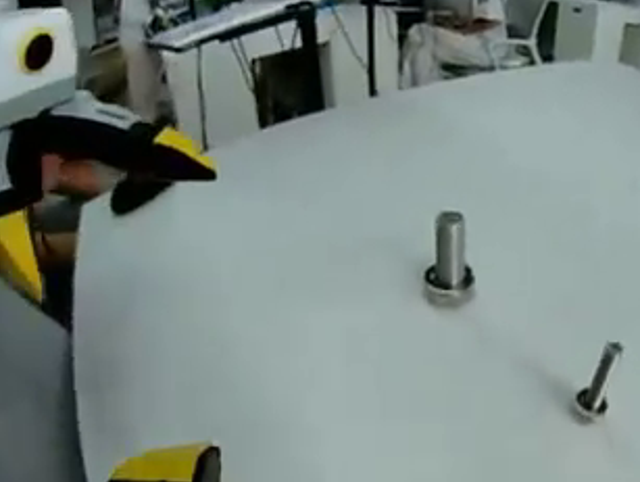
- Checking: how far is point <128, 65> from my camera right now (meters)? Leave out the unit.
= 3.042
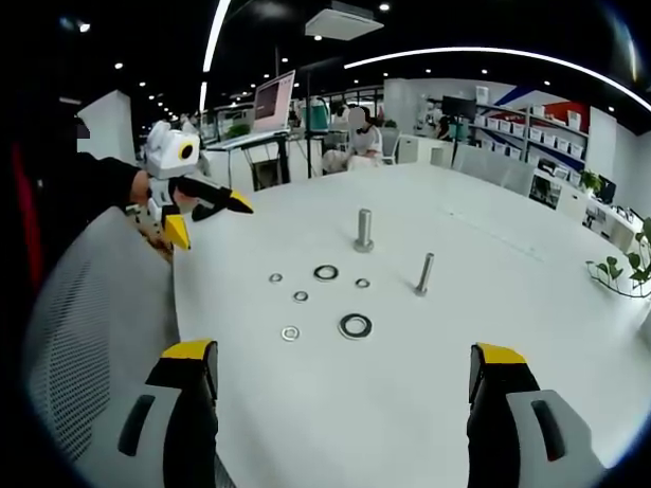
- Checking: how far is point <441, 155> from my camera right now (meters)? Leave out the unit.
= 2.875
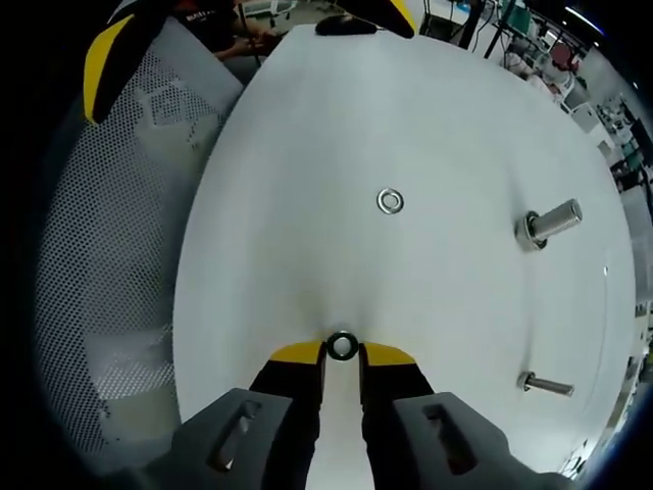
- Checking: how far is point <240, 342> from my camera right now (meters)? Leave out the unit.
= 0.120
